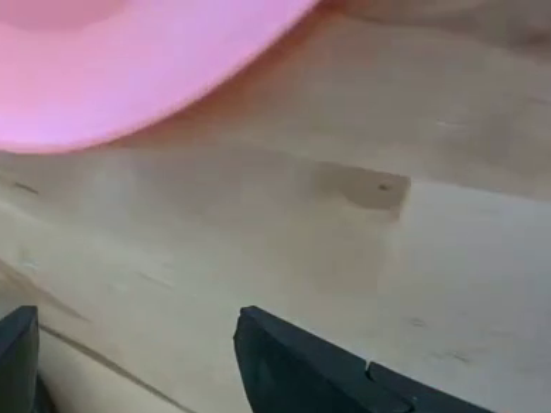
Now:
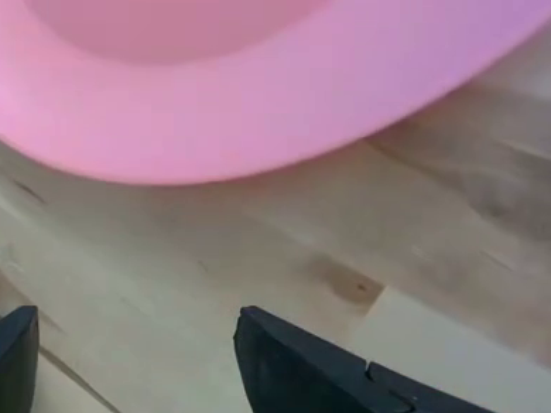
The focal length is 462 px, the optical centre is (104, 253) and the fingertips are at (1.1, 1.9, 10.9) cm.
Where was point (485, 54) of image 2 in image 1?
out of view
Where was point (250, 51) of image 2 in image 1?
out of view
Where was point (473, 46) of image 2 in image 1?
out of view
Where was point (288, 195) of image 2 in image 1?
[272, 107]
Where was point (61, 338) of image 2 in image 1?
[89, 328]
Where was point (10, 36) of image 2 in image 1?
out of view
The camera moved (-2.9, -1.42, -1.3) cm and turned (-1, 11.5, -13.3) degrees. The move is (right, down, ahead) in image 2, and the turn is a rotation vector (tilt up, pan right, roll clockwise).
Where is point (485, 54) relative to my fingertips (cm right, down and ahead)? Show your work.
In image 1: out of view, so can't triangulate
Depth by eye ~ 10.1 cm
Right of the camera ~ 8.5 cm
Down from the camera ~ -4.4 cm
Offset = (right, down, depth) - fingertips = (8.5, -4.4, 10.1) - (1.1, 1.9, 10.9) = (7.4, -6.3, -0.8) cm
Between the fingers? no
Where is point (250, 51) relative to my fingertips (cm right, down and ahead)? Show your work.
In image 1: out of view, so can't triangulate
Depth by eye ~ 14.1 cm
Right of the camera = (x - centre x) * depth / focal length = (250 - 104) * 14.1 / 462 = 4.5 cm
Down from the camera = (y - centre y) * depth / focal length = (51 - 253) * 14.1 / 462 = -6.2 cm
Offset = (right, down, depth) - fingertips = (4.5, -6.2, 14.1) - (1.1, 1.9, 10.9) = (3.4, -8.1, 3.2) cm
Between the fingers? no
